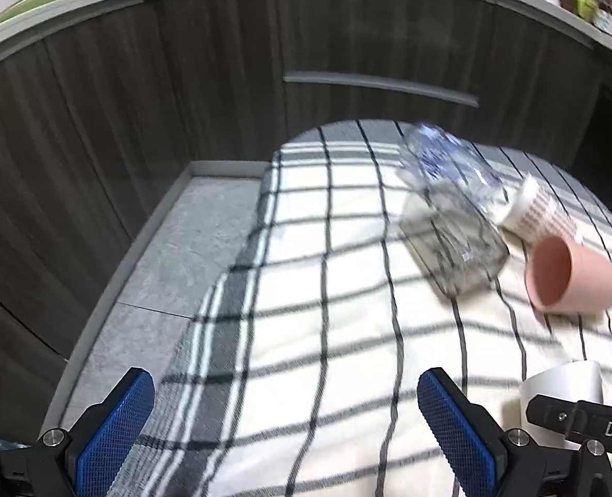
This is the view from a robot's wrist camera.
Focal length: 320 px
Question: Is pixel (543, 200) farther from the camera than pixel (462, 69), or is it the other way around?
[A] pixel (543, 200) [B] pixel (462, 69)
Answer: B

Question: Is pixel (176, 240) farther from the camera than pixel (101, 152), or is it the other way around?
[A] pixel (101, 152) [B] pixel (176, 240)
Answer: B

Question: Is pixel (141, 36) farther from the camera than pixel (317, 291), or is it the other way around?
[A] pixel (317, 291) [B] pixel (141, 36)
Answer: B

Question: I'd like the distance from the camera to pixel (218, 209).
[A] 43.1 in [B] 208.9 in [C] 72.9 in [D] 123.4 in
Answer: A

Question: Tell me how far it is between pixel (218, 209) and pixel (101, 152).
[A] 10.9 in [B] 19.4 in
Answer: B

